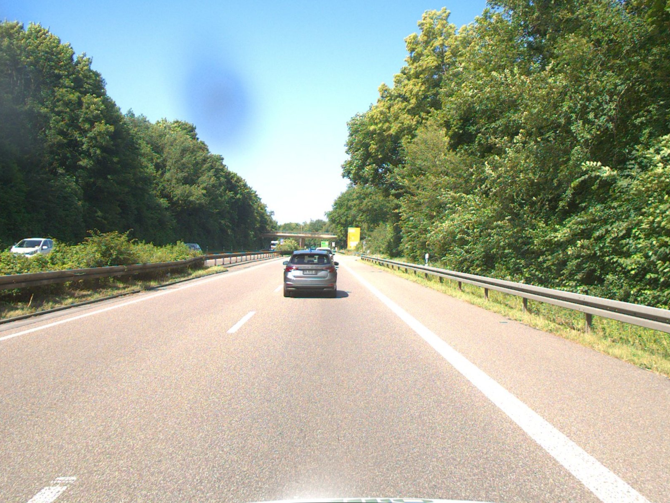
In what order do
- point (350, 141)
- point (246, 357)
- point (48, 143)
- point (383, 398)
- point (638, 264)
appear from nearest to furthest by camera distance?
point (383, 398) < point (246, 357) < point (638, 264) < point (350, 141) < point (48, 143)

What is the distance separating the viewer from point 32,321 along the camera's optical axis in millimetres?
13904

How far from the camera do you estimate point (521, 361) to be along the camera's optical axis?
9.40 metres

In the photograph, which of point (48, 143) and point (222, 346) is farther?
point (48, 143)

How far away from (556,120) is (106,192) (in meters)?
61.7

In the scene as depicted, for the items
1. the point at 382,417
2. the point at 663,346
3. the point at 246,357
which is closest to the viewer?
the point at 382,417

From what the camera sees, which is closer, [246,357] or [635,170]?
[246,357]

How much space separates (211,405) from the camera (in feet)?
22.0

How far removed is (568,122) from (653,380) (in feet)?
31.9

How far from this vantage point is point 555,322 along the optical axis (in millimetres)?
13325

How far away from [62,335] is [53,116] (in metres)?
58.4

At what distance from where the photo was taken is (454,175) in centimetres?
3098

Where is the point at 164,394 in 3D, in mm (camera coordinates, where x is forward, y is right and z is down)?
(7134, -1790, 1432)

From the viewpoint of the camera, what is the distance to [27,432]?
5678mm

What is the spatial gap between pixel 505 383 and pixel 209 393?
3366mm

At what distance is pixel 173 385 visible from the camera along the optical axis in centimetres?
759

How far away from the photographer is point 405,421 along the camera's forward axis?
599cm

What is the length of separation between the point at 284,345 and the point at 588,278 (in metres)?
9.22

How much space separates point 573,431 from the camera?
5808 mm

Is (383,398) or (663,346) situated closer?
(383,398)

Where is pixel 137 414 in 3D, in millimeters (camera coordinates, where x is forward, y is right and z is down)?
(6275, -1821, 1433)

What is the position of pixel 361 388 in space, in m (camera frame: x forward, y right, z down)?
(7.48, 0.29, 1.45)

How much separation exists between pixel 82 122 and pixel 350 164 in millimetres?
27367
